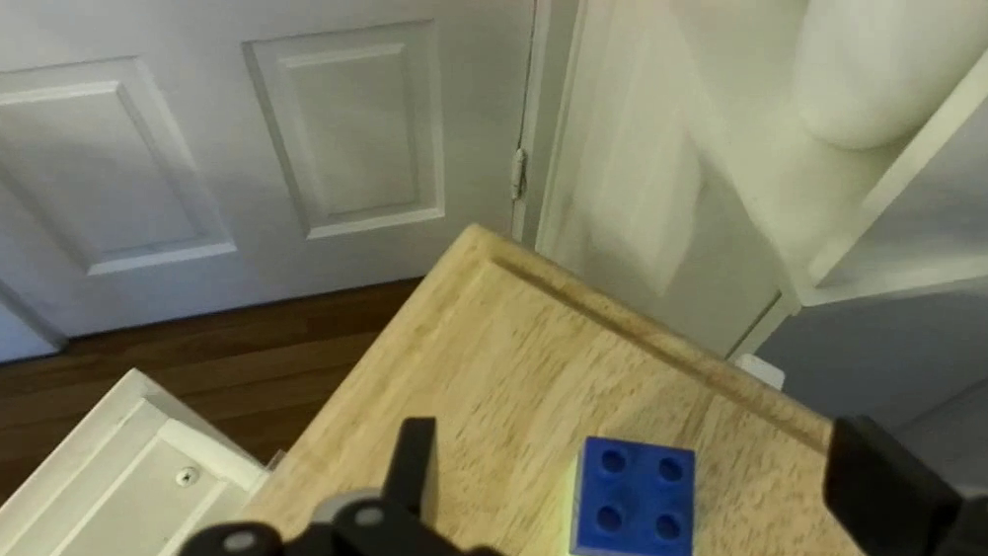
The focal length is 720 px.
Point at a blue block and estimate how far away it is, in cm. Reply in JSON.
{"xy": [634, 477], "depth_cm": 19.5}
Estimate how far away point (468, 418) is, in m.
0.239
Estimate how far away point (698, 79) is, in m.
0.408
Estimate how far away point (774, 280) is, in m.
0.368
